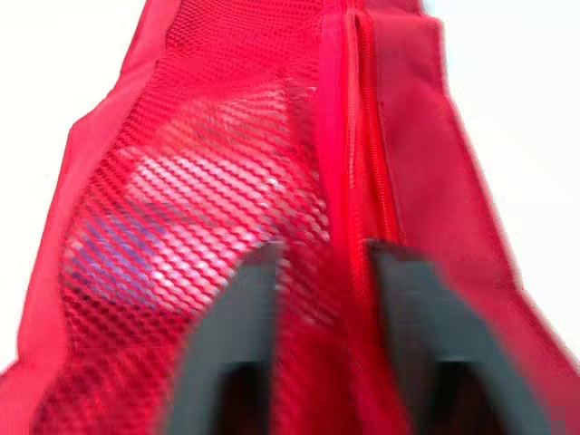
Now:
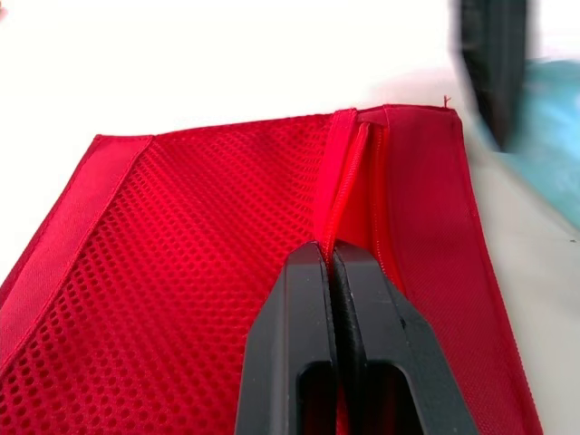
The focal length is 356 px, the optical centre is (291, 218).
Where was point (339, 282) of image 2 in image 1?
on the gripper
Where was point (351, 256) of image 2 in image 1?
on the gripper
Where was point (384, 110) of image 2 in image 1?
out of view
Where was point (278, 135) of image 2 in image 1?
out of view
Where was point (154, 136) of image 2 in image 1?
out of view
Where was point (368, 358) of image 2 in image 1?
on the gripper
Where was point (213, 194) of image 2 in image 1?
out of view
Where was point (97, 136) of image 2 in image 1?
out of view
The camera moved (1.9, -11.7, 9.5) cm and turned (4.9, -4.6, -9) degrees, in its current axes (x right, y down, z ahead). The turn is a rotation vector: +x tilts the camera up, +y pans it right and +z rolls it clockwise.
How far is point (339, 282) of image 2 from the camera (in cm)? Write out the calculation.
Match in image 1: it moves with the camera, so can't triangulate
Estimated depth ≈ 7.4 cm
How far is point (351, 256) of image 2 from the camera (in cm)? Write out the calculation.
Match in image 1: it moves with the camera, so can't triangulate
Estimated depth ≈ 7.9 cm
